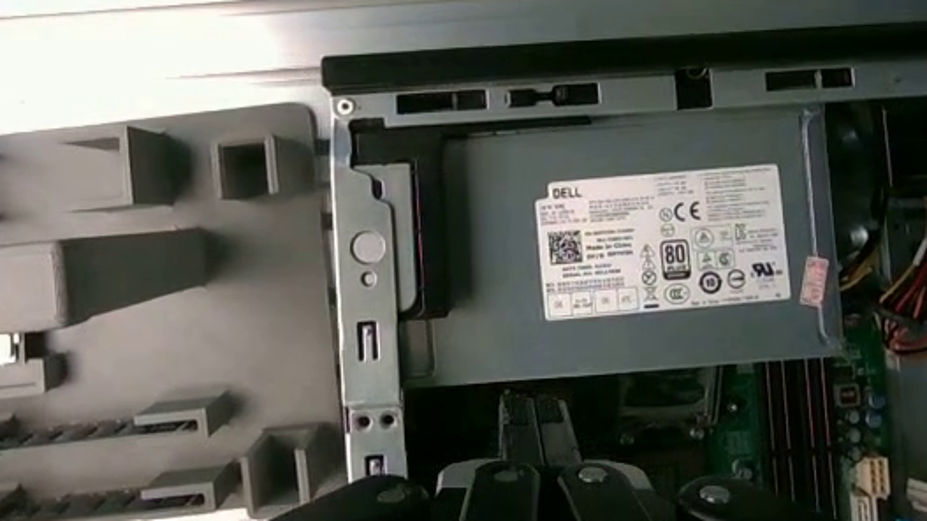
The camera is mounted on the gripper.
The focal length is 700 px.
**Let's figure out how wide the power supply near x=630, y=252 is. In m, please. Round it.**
About 0.08 meters across.

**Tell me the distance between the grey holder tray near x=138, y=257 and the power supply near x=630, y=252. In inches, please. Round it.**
The distance is about 8 inches.

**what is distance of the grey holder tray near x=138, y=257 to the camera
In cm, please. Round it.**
Roughly 29 centimeters.

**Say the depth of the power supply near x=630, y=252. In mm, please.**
The power supply near x=630, y=252 sits about 217 millimeters away.

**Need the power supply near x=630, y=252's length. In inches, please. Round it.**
5 inches or so.

